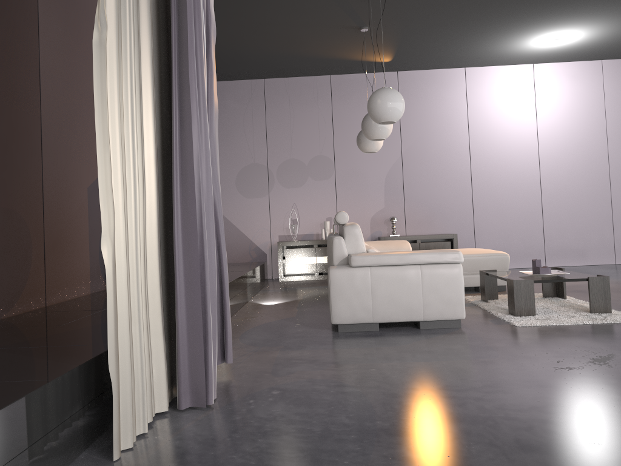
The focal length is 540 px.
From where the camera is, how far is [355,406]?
86.6 inches

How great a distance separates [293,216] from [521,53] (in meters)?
3.94

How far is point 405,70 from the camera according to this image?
26.1ft

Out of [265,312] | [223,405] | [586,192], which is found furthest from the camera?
[586,192]

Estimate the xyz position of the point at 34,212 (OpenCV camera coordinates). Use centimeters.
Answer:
(-178, 4, 346)

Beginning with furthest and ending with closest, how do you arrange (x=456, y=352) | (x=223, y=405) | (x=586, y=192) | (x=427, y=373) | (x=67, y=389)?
(x=586, y=192)
(x=456, y=352)
(x=427, y=373)
(x=223, y=405)
(x=67, y=389)

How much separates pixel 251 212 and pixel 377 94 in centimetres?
411

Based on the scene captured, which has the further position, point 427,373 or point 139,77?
point 427,373

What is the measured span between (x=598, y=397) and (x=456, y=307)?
1.53m

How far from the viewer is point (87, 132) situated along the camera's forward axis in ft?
14.0

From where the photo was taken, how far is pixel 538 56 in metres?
7.56

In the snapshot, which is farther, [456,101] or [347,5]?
[456,101]

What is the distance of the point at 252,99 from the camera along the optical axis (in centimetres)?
808

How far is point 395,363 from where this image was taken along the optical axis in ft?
9.37

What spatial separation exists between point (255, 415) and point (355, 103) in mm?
6387

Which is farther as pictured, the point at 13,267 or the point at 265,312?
the point at 265,312

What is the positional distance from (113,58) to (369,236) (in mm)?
6298

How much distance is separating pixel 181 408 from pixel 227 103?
637 centimetres

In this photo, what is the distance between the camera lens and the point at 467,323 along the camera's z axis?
3.85 metres

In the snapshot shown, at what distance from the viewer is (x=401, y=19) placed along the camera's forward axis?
5.96 m

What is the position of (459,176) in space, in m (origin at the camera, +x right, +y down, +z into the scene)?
(2.20, -0.44, 7.92)

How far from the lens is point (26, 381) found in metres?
1.68

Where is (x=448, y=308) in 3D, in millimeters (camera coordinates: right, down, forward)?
(948, 701, 3689)
